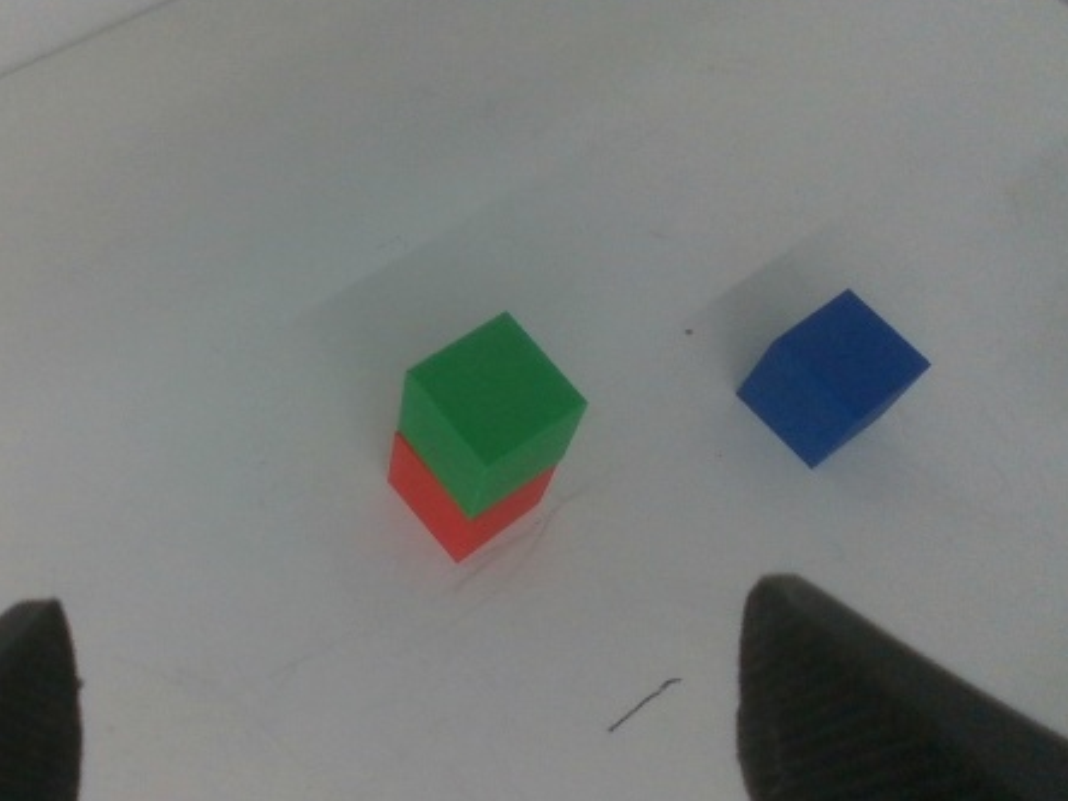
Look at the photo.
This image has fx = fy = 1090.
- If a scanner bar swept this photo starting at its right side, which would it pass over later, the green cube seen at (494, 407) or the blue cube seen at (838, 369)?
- The green cube.
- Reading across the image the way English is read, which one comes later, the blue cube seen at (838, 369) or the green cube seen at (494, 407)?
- The blue cube.
